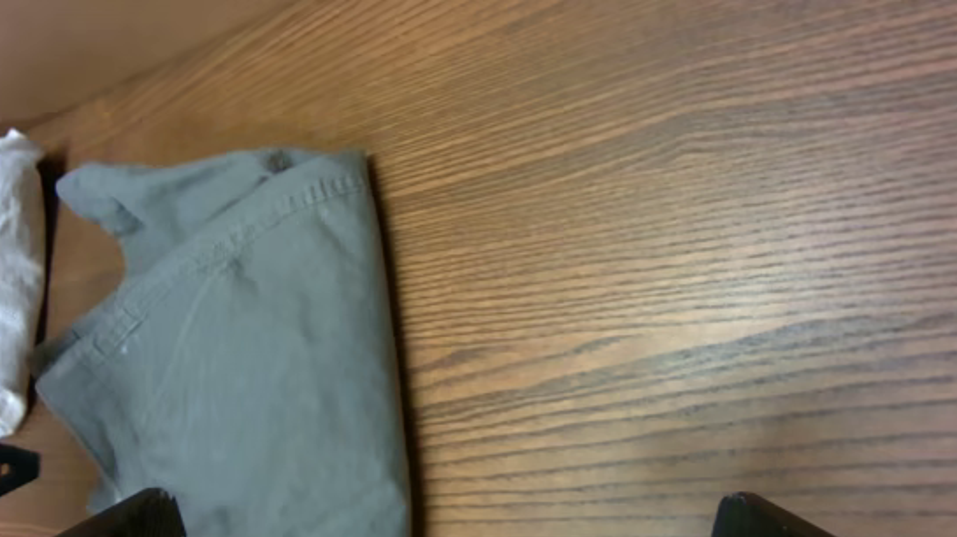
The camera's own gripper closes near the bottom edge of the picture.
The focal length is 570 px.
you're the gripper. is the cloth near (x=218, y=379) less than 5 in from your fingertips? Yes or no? no
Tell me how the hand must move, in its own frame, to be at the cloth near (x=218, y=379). 5.4 in to the left, 4.2 in down, 8.6 in forward
